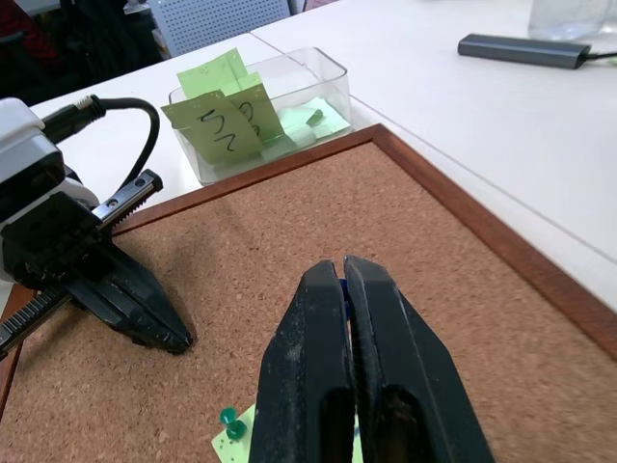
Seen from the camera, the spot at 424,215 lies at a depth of 23 centimeters.
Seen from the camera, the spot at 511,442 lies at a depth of 13 centimeters.
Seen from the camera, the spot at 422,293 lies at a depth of 19 centimeters.
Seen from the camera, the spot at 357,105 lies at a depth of 35 centimeters.
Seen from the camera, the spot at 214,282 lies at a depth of 22 centimeters.
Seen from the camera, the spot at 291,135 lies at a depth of 32 centimeters.
